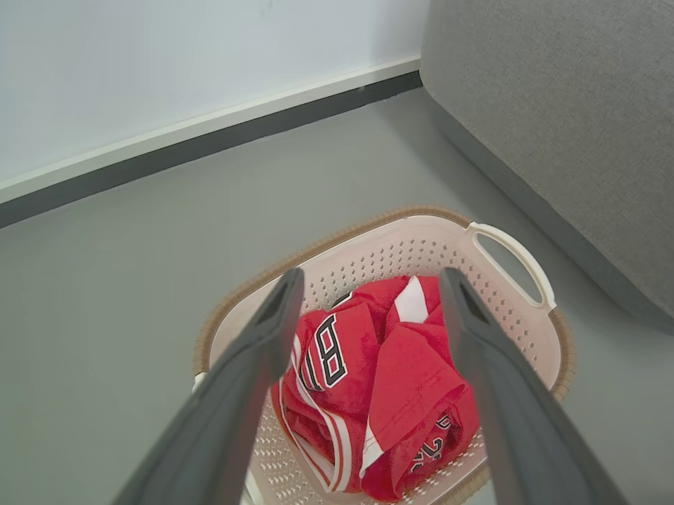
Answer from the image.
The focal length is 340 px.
What is the distance between the camera and the point at x=299, y=435? Answer: 35.4 centimetres
In this picture, how far from the camera is the point at x=51, y=423? Answer: 38.6 centimetres
Find the distance between the point at x=602, y=192 and the camera. Answer: 33.1 centimetres
